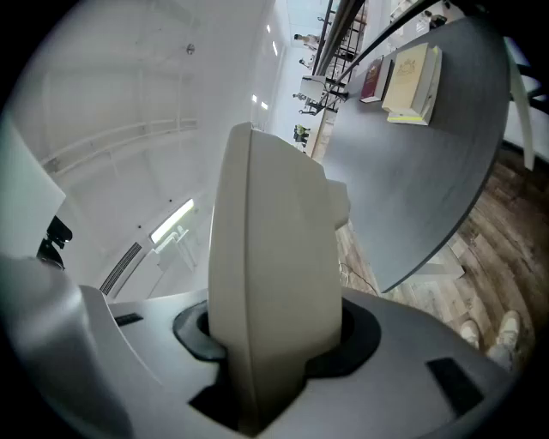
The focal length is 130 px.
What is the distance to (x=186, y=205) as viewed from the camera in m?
2.344

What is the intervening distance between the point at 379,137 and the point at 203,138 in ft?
12.108

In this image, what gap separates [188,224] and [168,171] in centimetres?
131.9

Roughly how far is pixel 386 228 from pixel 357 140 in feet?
1.720

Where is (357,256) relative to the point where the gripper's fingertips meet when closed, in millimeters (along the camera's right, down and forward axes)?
(1006, 418, 1271)

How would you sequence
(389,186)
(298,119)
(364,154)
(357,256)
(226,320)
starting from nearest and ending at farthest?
(226,320), (389,186), (364,154), (357,256), (298,119)

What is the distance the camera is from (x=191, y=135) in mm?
2473

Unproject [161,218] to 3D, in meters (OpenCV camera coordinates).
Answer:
(-2.477, -0.001, 2.259)

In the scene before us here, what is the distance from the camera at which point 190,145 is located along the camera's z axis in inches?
105.20

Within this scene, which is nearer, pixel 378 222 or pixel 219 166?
pixel 378 222

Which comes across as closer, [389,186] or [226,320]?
[226,320]

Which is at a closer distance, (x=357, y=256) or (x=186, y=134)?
(x=357, y=256)

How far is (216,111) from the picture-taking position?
232.9 centimetres

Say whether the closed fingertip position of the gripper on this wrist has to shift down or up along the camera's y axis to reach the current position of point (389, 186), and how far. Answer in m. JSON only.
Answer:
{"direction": "up", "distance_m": 0.155}

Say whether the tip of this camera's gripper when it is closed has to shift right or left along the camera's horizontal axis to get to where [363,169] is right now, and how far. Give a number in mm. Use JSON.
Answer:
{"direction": "right", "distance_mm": 401}

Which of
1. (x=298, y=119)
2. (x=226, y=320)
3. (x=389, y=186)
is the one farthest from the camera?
(x=298, y=119)

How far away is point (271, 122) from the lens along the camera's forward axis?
6688 mm

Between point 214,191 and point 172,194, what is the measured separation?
4.410 ft

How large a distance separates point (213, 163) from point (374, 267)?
384.7 centimetres

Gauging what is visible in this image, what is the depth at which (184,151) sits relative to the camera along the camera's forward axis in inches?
99.83

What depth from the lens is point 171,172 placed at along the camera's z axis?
2.309 meters

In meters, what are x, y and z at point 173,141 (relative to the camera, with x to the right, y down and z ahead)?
(-2.136, -1.607, 2.038)

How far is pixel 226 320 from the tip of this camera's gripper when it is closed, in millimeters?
59

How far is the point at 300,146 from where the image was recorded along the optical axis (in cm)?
626.1

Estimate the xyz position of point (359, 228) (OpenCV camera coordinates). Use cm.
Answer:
(33.6, 4.1, 45.6)

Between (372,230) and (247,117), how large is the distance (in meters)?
3.226

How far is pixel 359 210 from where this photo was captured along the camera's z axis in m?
0.478
